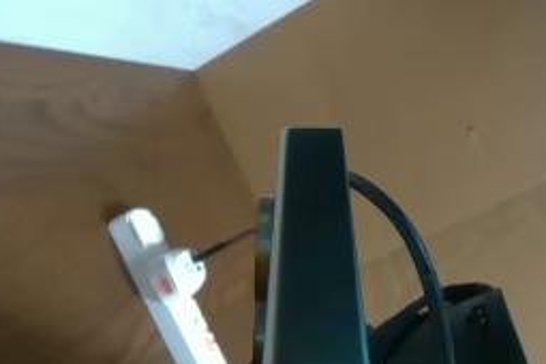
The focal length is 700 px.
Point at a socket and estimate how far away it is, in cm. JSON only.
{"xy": [170, 298], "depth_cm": 72.5}
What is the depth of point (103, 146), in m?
0.80
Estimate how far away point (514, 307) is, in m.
1.05
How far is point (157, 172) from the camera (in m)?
0.89
